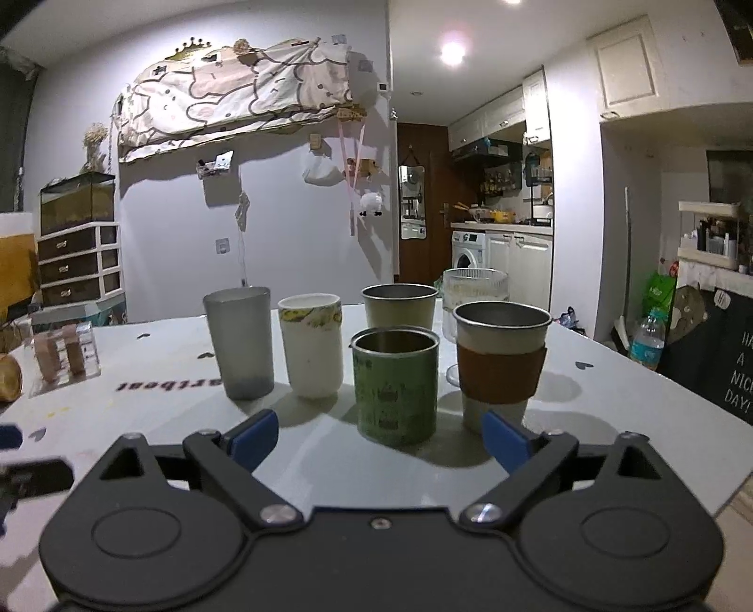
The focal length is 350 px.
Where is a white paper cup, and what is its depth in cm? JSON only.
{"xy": [312, 317], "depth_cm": 32.3}
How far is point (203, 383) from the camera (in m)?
0.39
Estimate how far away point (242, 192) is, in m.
1.18
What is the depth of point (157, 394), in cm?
35.9
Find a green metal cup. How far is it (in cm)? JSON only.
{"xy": [396, 362], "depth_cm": 26.1}
